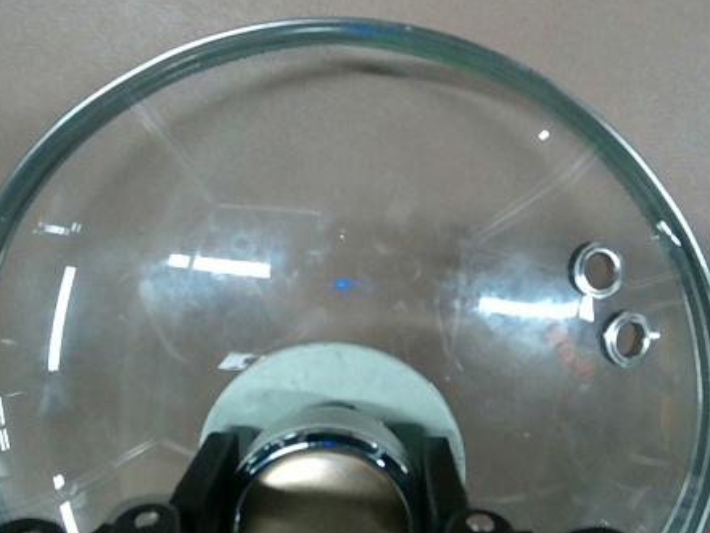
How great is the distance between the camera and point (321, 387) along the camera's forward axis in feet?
0.498

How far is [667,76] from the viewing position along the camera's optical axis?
0.204 m

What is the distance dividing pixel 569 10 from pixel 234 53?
0.360ft

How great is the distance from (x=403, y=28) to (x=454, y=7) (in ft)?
0.110

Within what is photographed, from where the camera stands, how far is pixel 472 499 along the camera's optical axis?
0.724 ft

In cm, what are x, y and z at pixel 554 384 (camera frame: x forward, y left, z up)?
(20.8, -6.7, -3.9)

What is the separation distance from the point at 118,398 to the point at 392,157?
0.124 metres

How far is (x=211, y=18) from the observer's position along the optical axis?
20.8cm

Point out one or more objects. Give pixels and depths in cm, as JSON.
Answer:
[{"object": "lid", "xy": [329, 200], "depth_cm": 20.2}]

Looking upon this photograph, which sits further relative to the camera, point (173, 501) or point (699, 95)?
point (699, 95)

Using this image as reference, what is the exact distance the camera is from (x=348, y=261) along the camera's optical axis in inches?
8.03

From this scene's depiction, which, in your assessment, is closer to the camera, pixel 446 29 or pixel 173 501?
pixel 173 501

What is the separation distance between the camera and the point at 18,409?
0.700 feet

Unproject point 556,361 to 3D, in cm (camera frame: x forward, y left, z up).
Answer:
(20.7, -6.7, -3.2)

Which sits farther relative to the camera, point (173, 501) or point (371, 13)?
point (371, 13)

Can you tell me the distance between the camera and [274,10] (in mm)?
206

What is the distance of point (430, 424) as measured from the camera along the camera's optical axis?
15.5cm

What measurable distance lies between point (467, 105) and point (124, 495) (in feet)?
0.582
